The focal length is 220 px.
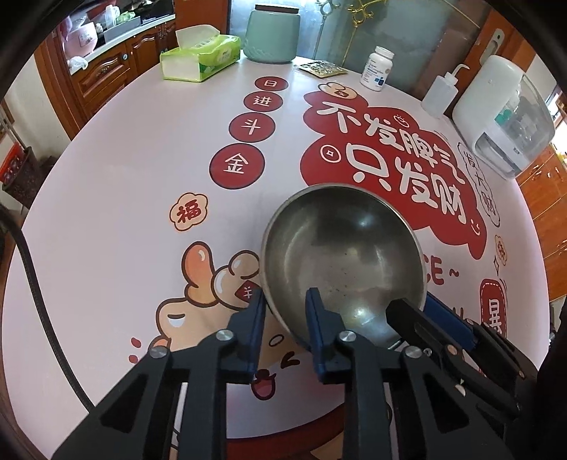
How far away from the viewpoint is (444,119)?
0.386 metres

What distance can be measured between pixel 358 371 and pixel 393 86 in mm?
643

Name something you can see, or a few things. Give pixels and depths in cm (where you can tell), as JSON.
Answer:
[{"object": "steel bowl", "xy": [342, 262], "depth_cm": 15.6}, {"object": "green jar", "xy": [271, 32]}]

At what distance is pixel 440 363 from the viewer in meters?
0.068

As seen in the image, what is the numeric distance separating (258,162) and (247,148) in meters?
0.026

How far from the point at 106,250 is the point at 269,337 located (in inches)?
6.48

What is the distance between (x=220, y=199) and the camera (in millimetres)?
190

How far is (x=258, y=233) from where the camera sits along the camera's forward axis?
0.181 metres

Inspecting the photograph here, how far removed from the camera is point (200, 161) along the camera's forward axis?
0.205 metres

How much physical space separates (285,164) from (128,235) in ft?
0.557

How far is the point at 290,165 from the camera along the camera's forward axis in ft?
0.715

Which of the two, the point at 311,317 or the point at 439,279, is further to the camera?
the point at 439,279

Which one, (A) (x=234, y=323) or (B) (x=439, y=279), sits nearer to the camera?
(A) (x=234, y=323)

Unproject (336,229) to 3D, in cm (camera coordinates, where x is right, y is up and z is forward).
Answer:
(3.9, 0.8, 15.6)

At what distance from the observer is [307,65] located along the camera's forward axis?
34.0 centimetres

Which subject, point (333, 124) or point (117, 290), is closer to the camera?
point (117, 290)

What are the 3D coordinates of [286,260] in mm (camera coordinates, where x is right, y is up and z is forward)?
(3, -13, 141)

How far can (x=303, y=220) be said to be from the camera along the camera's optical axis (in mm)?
147
